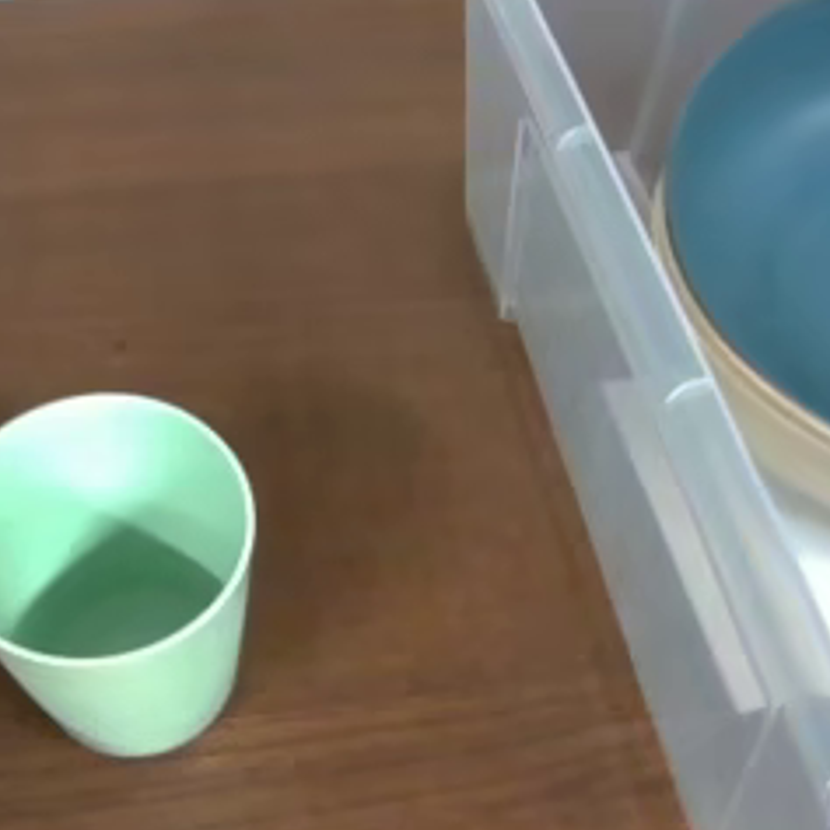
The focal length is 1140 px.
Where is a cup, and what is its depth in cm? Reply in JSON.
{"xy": [96, 520], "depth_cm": 32.8}
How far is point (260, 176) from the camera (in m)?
0.47
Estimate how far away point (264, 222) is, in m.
0.46
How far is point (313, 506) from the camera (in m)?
0.38
